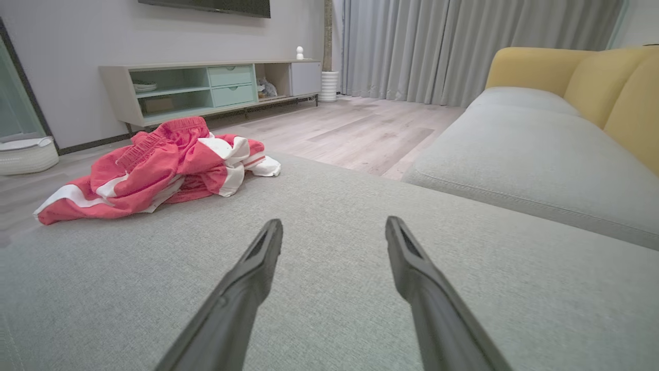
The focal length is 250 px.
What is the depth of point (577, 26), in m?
2.43
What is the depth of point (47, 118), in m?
1.53
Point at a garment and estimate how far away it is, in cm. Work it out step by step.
Position in the image: (160, 167)
Edges: (144, 132), (160, 205)
Apparent size = √((160 - 144)² + (205 - 132)²) = 75 px
True size ≈ 10.7 cm
Distance = focal length × true size / apparent size = 250 × 10.7 / 75 = 35.7 cm
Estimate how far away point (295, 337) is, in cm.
19.2
